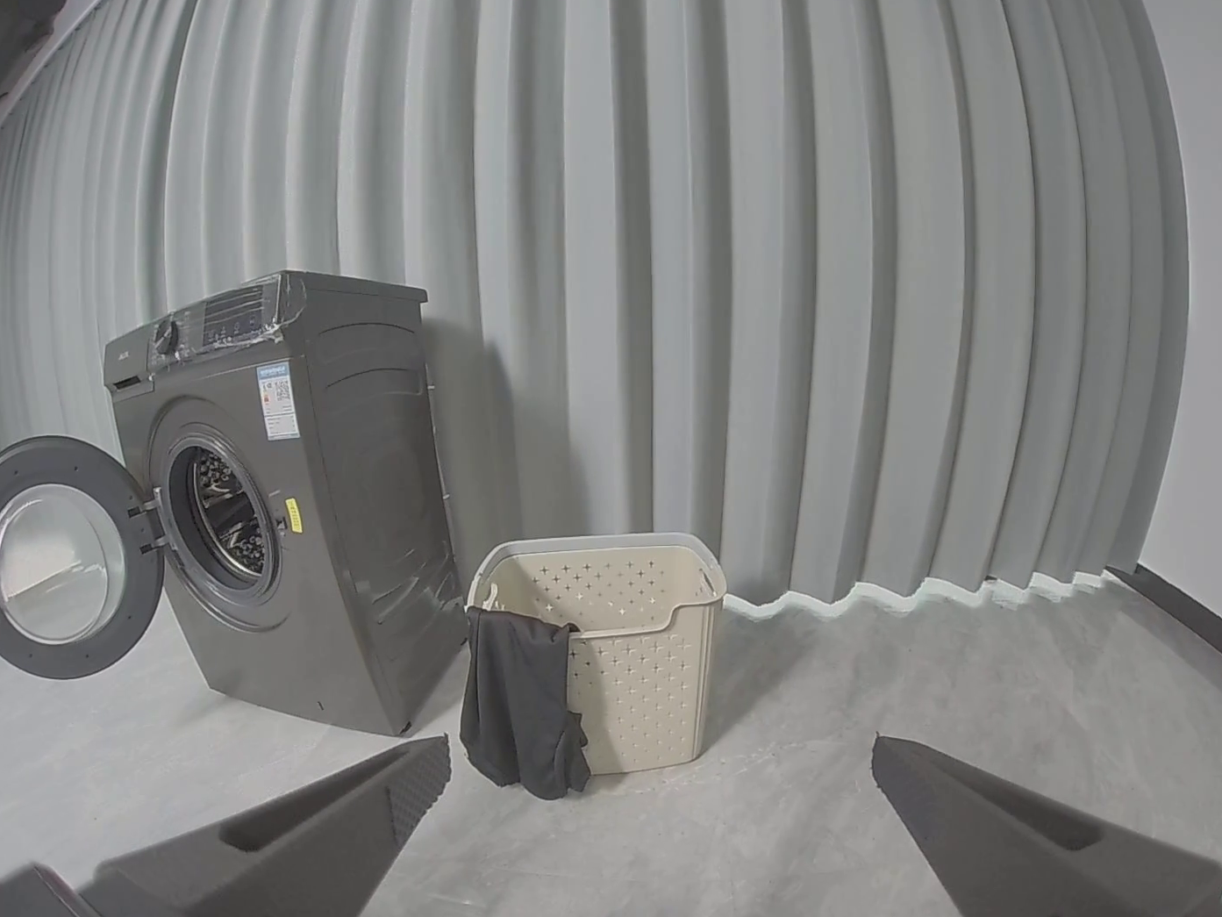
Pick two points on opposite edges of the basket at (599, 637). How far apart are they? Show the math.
Physical span ≈ 42.3 cm
Edges: (594, 537), (607, 772)
Apparent span = sqrt((607 - 594)^2 + (772 - 537)^2) = 235 px
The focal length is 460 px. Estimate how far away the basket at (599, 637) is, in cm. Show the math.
Depth = focal length * physical span / apparent span = 460 * 42.3 / 235 = 82.8 cm
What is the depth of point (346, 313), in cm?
62.3
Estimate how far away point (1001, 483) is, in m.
1.075
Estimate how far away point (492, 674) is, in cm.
59.2
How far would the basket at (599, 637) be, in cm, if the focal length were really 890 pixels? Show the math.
Depth = focal length * physical span / apparent span = 890 * 42.3 / 235 = 160.2 cm
